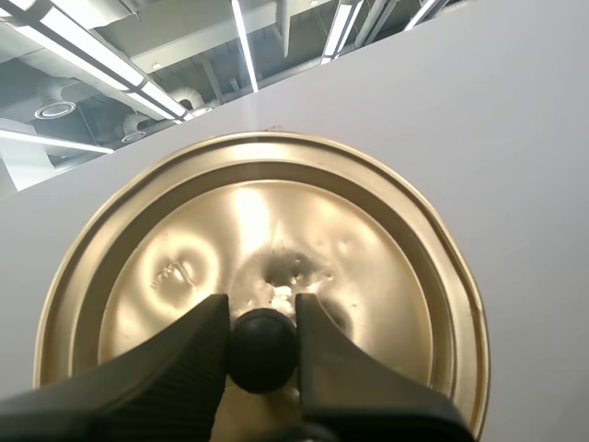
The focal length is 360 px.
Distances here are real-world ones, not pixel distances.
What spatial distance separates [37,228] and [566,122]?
432 millimetres

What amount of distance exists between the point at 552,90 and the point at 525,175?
8.7cm

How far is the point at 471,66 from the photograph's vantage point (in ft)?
1.03

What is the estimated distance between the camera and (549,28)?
0.32m

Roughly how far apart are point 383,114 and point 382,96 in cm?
1.8

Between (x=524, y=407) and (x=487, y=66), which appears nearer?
(x=524, y=407)

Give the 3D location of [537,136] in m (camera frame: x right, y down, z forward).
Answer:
(0.195, -0.065, 0.292)

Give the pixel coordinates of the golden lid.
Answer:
[367,267]

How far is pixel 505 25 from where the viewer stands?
326 millimetres

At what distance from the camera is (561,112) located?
29.8 centimetres

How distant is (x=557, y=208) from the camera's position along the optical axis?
27.2cm

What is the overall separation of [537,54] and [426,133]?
0.13 meters

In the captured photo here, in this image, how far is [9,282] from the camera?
0.857 ft

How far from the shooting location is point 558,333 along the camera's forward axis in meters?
0.24

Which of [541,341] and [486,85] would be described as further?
[486,85]

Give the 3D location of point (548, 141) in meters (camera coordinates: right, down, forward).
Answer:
(0.203, -0.061, 0.291)

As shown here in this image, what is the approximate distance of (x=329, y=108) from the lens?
30.2 centimetres
